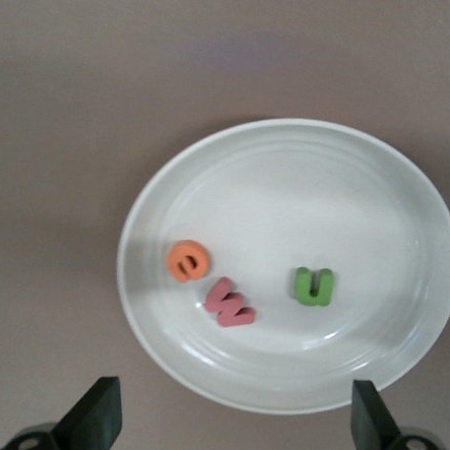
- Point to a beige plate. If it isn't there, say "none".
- (288,173)
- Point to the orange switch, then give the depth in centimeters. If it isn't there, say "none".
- none
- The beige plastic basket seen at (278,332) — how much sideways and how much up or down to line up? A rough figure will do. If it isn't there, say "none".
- none
